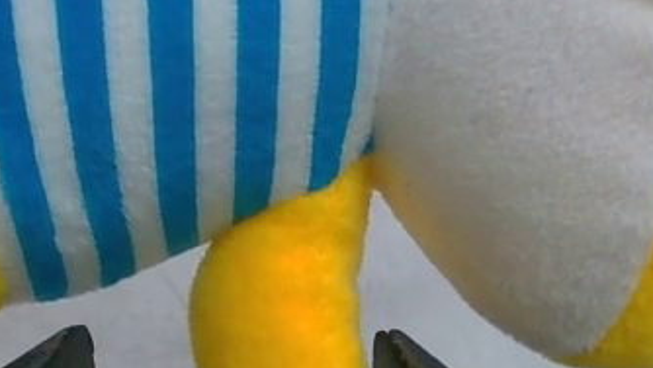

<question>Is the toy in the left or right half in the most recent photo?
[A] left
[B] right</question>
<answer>[A] left</answer>
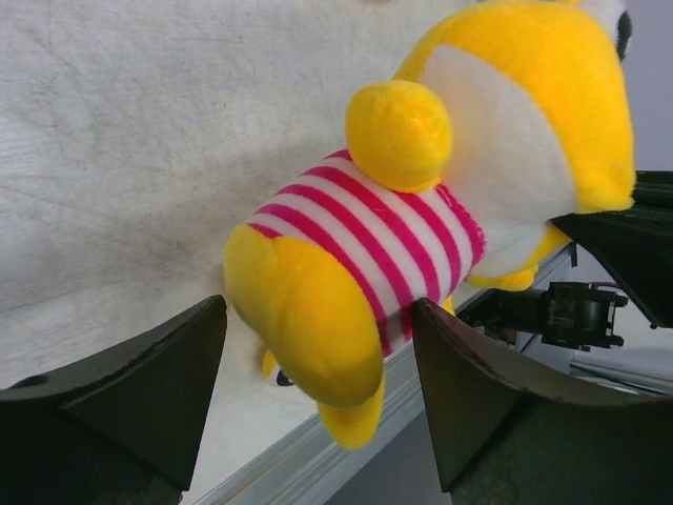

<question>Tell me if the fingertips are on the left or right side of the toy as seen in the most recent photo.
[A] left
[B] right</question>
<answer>[A] left</answer>
